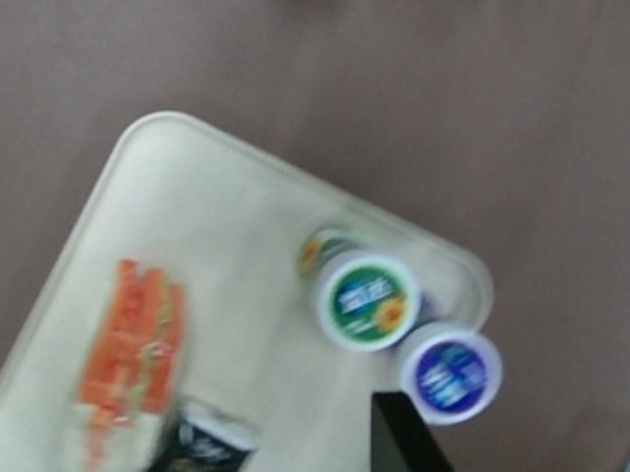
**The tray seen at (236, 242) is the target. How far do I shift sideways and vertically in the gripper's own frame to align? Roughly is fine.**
0.03m right and 0.05m down

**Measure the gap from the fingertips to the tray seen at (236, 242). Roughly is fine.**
0.32m

